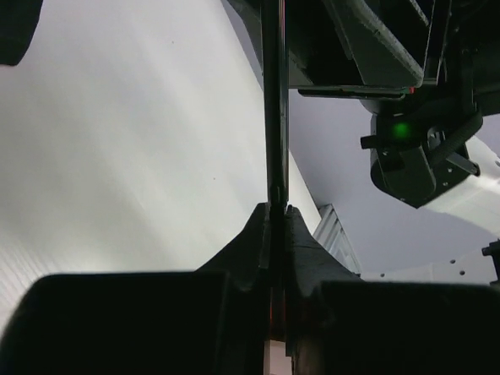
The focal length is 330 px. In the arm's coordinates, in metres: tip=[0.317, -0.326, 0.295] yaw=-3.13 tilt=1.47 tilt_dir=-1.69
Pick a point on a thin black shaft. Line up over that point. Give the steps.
Thin black shaft: pixel (274, 96)
Going straight down, the gripper lands at: (35, 287)
Gap right in the picture ~ -0.052 m (as if seen from straight overhead; perspective puts the point's pixel right of the landing spot)
Gap up in the picture ~ 0.010 m
Picture right, in the arm's axes = (cos(yaw), sin(yaw)) = (cos(-3.13), sin(-3.13)) = (-1.000, -0.012)
Picture up, in the arm's axes = (-sin(yaw), cos(yaw)) = (0.012, -1.000)
Move = gap right * picture right + gap up * picture up = -0.052 * (-1.000, -0.012) + 0.010 * (0.012, -1.000) = (0.052, -0.009) m
Target = tip + move = (0.317, -0.326) + (0.052, -0.009) = (0.369, -0.335) m
Length of the move = sqrt(0.052**2 + (-0.009)**2) = 0.053 m
Lined up before the move (within 0.02 m)? 0.053 >= 0.02, so no
